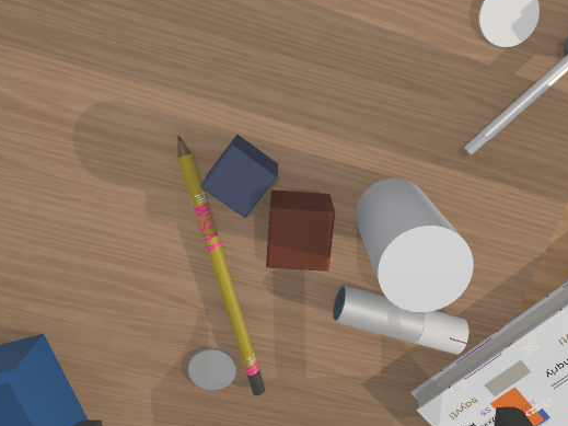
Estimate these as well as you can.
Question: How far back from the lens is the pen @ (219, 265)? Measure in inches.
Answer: 9.2in

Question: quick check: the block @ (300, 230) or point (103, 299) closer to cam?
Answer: The block @ (300, 230)

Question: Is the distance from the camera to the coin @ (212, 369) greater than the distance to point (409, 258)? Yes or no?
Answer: Yes

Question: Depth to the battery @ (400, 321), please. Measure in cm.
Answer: 23.2cm

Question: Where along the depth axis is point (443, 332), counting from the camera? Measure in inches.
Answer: 9.2in

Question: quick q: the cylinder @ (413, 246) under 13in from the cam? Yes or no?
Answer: Yes

